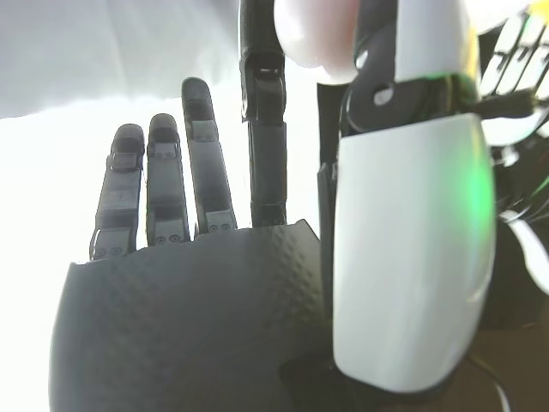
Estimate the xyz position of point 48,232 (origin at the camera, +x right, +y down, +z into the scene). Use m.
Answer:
(-0.208, 0.010, 0.241)

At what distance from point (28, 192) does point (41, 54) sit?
0.112 m

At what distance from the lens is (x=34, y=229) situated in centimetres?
23.2

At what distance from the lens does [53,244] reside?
0.246m

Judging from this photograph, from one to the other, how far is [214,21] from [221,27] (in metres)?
0.012

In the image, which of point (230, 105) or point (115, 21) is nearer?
point (115, 21)

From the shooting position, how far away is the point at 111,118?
0.835ft

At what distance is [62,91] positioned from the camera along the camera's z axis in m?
0.218

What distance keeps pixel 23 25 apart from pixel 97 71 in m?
0.056

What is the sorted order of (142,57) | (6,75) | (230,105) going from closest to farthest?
(6,75), (142,57), (230,105)

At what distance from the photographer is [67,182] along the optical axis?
242 millimetres

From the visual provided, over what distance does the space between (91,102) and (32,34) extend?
6.1 cm

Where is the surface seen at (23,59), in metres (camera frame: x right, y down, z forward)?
(-0.194, -0.124, 0.194)

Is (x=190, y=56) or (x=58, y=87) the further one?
(x=190, y=56)

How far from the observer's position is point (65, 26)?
0.206 metres

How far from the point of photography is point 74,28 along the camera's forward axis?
21.1cm

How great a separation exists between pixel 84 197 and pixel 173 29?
0.647 ft

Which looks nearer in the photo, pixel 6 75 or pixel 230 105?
pixel 6 75

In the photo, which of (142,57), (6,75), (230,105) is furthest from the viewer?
(230,105)

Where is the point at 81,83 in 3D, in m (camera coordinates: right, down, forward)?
(-0.168, -0.119, 0.227)

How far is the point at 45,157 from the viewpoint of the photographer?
224 millimetres

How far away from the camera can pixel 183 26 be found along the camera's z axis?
287 mm

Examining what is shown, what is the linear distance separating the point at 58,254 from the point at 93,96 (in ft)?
0.496
